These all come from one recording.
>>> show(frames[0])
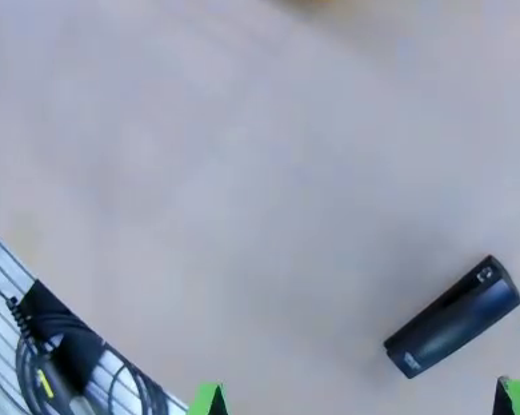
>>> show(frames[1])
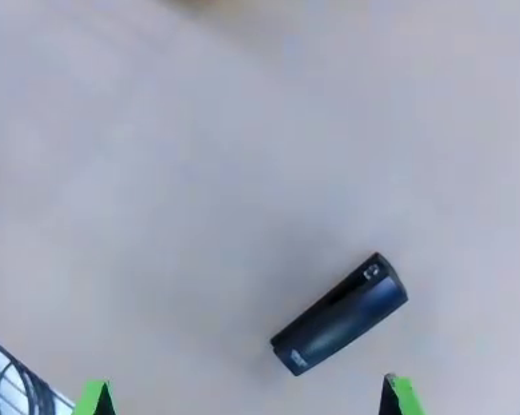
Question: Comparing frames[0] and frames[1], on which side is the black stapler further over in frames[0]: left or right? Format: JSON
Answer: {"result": "right"}

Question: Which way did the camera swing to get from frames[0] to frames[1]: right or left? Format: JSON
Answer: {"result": "right"}

